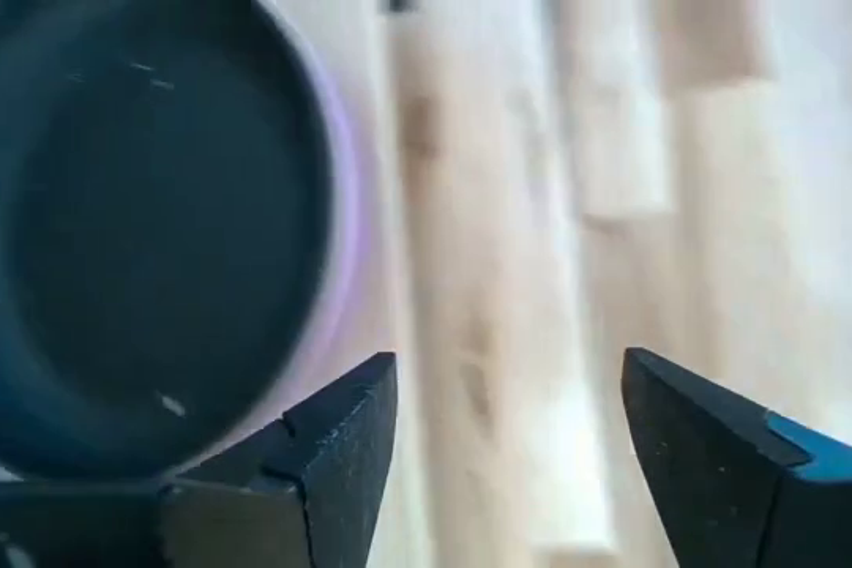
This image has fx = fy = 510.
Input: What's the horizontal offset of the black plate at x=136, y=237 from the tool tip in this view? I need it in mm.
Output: Left: 146 millimetres
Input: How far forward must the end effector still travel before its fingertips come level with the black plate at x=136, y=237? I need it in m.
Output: Around 0.107 metres
